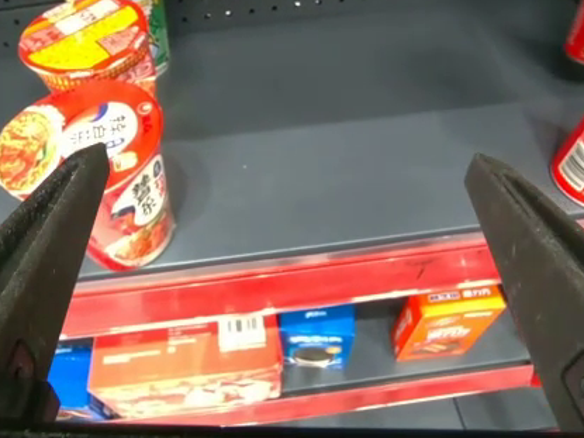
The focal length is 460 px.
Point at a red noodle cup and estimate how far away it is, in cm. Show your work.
Pixel: (86, 41)
Edges: (20, 41), (148, 45)
Apparent size = sqrt((148 - 20)^2 + (45 - 41)^2) = 128 px
True size: about 9.1 cm
Depth = focal length * true size / apparent size = 460 * 9.1 / 128 = 32.7 cm
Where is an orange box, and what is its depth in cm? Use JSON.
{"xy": [445, 318], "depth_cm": 57.2}
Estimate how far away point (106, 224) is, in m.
0.259
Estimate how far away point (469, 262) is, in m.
0.342
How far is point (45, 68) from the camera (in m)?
0.306
